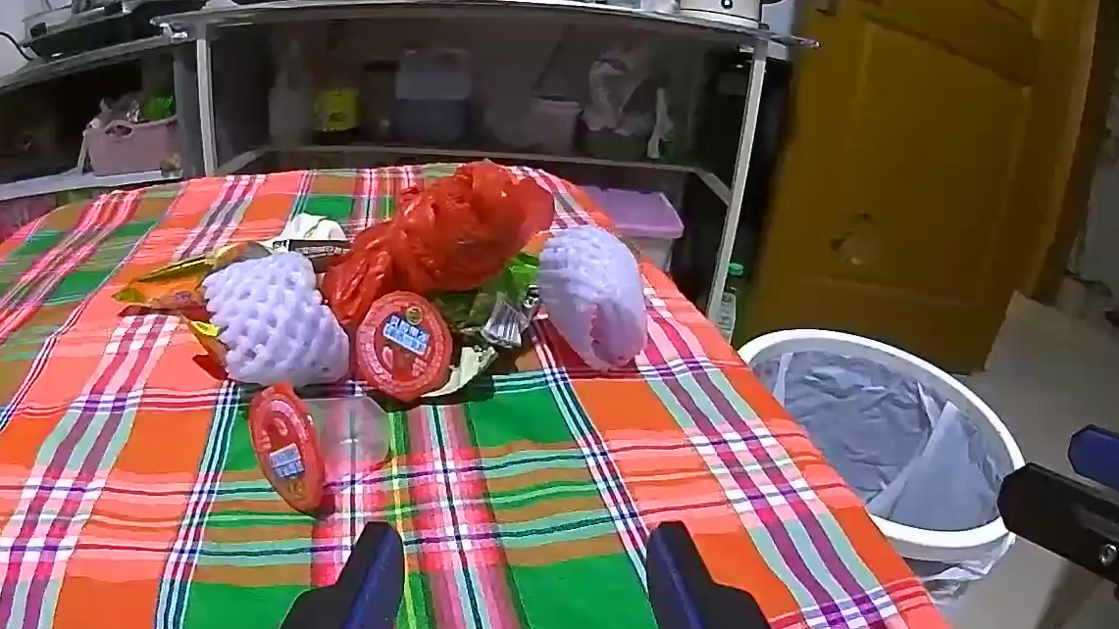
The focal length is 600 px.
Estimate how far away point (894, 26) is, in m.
0.919
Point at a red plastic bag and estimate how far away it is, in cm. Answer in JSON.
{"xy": [464, 228], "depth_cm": 24.6}
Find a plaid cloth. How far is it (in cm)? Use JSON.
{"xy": [76, 517], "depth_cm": 18.3}
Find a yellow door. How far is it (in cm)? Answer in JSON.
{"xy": [930, 18], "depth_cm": 89.5}
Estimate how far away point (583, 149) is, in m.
1.276
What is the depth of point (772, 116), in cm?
122.5
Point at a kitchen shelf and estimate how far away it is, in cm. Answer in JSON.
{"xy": [479, 13], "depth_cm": 91.5}
